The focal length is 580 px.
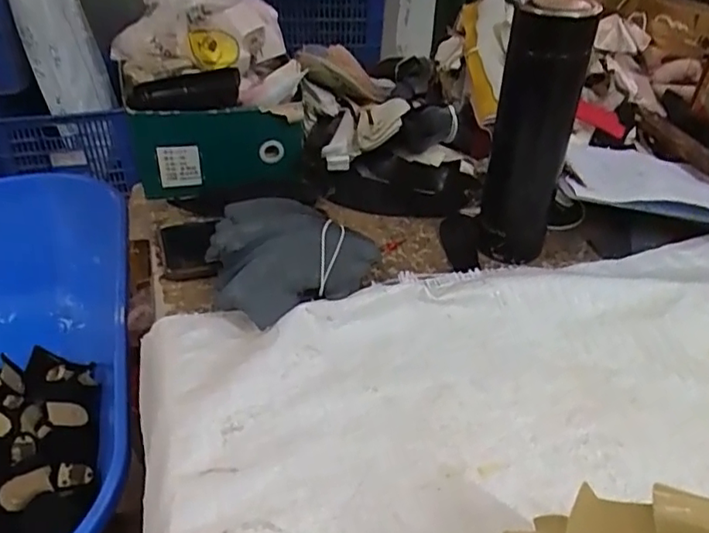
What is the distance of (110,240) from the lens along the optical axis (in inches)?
32.08

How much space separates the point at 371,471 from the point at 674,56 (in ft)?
2.192

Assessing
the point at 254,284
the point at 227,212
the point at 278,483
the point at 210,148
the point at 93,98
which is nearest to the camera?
the point at 278,483

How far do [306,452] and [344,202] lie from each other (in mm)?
341

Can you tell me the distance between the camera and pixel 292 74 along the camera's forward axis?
63.6 cm

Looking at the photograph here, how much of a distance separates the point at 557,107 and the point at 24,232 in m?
0.718

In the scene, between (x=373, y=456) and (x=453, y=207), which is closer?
(x=373, y=456)

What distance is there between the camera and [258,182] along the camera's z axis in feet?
2.123

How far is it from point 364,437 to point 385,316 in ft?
0.374

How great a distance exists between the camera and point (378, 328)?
1.524ft

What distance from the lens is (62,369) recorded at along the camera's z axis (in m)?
0.679

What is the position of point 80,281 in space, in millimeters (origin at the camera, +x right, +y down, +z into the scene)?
(-385, 21, 820)

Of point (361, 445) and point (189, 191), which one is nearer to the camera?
point (361, 445)

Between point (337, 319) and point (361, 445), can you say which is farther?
point (337, 319)

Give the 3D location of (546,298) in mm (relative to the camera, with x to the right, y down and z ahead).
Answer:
(161, 27, 492)

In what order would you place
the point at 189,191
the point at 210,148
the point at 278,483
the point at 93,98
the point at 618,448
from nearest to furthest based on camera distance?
the point at 278,483 < the point at 618,448 < the point at 189,191 < the point at 210,148 < the point at 93,98

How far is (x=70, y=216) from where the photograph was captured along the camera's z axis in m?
0.806

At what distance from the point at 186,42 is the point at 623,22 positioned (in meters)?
0.551

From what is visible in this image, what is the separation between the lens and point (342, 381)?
42.3 cm

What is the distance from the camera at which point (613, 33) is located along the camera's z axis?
73.4 cm

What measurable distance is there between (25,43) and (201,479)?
1.703 metres

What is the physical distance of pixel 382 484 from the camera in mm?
359

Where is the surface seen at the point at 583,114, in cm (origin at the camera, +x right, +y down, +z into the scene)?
(26.3, -17.4, 67.1)
